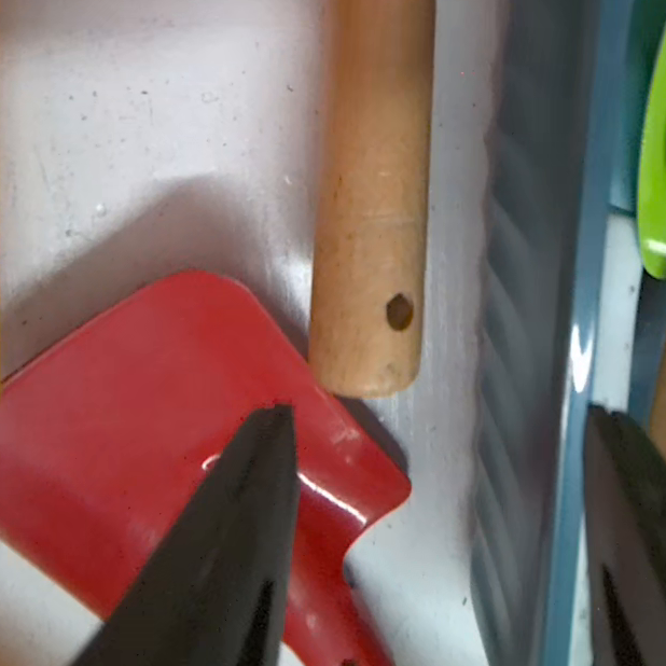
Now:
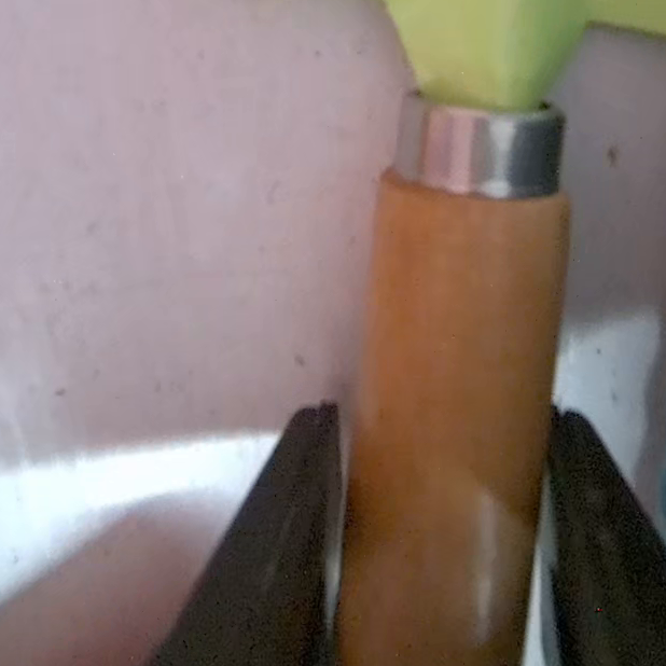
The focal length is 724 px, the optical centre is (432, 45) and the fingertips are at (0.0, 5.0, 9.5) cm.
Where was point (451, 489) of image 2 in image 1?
[380, 101]
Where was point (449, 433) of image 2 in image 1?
[376, 77]
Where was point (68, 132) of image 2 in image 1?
out of view
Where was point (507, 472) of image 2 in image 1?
[409, 90]
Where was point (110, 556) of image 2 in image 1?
[164, 217]
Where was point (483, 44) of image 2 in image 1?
out of view
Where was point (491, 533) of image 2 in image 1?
[403, 117]
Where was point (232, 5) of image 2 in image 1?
out of view
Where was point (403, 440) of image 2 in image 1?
[357, 76]
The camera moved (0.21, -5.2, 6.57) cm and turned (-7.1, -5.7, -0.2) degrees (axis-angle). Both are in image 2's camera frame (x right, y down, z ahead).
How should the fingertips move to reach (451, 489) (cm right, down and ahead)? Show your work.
In image 1: (380, 101)
Lens distortion: small
Corrected for the turn = (380, 101) rotated by (7.1, 5.7, 0.2) degrees = (452, 11)
Disparity in y = 11 - 489 = -478 px
Pixels from centre = 11 - 45 = -34 px
Depth = (focal length * move down - pixels from centre * move ahead) / disparity = (724 * (-5.2) - (-34) * 6.57) / (-478) = (-3764.8 - (-223.38)) / (-478) = -3541.42 / (-478) = 7.4 cm
Right of the camera ≈ 0.2 cm
Down from the camera ≈ 4.3 cm
Offset = (right, down, depth) - fingertips = (0.2, 4.3, 7.4) - (0.0, 5.0, 9.5) = (0.2, -0.7, -2.1) cm
Between the fingers? maybe
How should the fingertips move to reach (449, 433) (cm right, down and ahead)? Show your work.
In image 1: (376, 77)
Lens distortion: small
Corrected for the turn = (376, 77) rotated by (7.1, 5.7, 0.2) degrees = (448, -13)
Disparity in y = -13 - 433 = -446 px
Pixels from centre = -13 - 45 = -58 px
Depth = (focal length * move down - pixels from centre * move ahead) / disparity = (724 * (-5.2) - (-58) * 6.57) / (-446) = (-3764.8 - (-381.06)) / (-446) = -3383.74 / (-446) = 7.6 cm
Right of the camera ≈ 0.2 cm
Down from the camera ≈ 3.8 cm
Offset = (right, down, depth) - fingertips = (0.2, 3.8, 7.6) - (0.0, 5.0, 9.5) = (0.2, -1.2, -1.9) cm
Between the fingers? no
